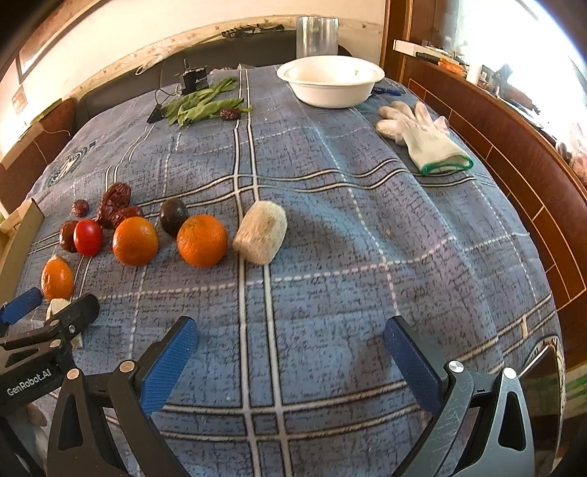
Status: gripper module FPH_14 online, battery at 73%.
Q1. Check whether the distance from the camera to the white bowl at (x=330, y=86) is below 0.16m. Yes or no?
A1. no

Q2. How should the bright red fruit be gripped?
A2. Close the gripper gently around its sides, since it may be soft and bruise easily.

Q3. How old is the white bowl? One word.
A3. Unknown

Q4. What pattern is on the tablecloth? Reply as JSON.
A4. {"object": "tablecloth", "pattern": "plaid"}

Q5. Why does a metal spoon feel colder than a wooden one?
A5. Metal conducts heat away from your hand faster than wood does.

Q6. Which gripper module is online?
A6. The gripper module online is FPH_14.

